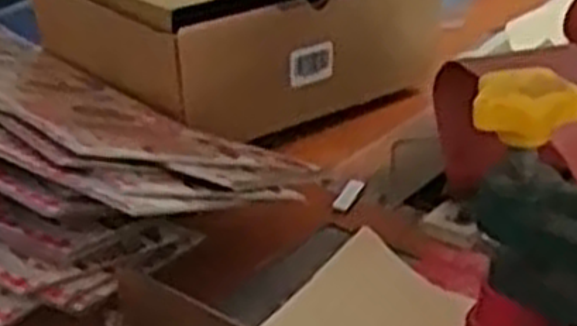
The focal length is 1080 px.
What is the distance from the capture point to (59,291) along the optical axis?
625mm

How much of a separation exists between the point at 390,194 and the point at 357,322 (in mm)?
133

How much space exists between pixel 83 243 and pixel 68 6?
0.327 m

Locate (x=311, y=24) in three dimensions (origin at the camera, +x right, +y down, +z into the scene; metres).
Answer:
(0.017, -0.106, 0.832)

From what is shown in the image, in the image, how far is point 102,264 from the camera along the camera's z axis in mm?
652

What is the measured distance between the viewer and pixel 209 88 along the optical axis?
0.800 metres

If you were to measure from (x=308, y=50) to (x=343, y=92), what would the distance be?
67mm

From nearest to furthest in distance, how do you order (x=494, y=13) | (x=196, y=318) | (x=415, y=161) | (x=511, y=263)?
(x=511, y=263)
(x=196, y=318)
(x=415, y=161)
(x=494, y=13)

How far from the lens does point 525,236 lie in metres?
0.398

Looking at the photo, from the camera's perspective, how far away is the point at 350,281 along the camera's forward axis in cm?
68.4

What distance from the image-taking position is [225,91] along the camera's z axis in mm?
813

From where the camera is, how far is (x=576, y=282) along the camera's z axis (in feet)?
1.271

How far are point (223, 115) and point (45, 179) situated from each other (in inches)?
9.13

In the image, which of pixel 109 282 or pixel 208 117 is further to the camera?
pixel 208 117

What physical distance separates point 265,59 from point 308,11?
49 millimetres

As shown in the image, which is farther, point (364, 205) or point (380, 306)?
point (364, 205)

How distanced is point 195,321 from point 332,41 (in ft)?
1.105

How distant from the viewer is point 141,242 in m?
0.689

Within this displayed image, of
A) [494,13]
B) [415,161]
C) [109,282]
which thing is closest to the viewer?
[109,282]

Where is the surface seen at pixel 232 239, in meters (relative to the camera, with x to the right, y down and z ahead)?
(-0.038, 0.051, 0.727)

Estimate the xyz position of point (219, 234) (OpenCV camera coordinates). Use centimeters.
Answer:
(-4.6, 4.8, 72.4)

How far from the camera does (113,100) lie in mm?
820

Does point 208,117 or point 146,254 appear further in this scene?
point 208,117
